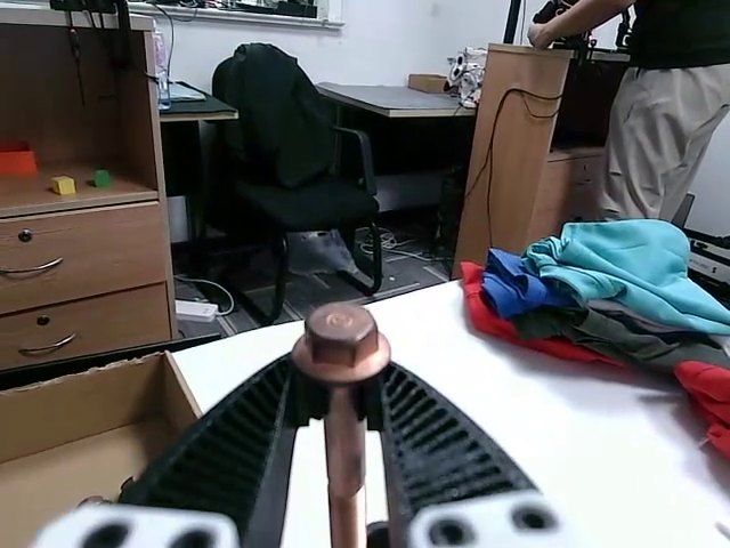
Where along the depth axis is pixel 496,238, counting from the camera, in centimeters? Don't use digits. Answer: Two hundred eight centimetres
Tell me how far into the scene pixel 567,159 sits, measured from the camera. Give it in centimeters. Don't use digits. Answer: One hundred eighty-eight centimetres
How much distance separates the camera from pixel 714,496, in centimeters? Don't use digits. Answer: Thirty-four centimetres
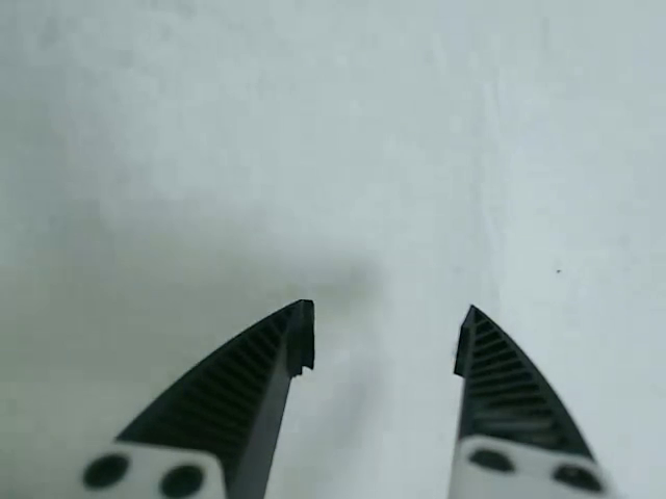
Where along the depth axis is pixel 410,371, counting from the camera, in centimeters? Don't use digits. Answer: Seventeen centimetres
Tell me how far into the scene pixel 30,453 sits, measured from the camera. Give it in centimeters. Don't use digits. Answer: Sixteen centimetres
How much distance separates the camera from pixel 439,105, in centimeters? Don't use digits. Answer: Eighteen centimetres
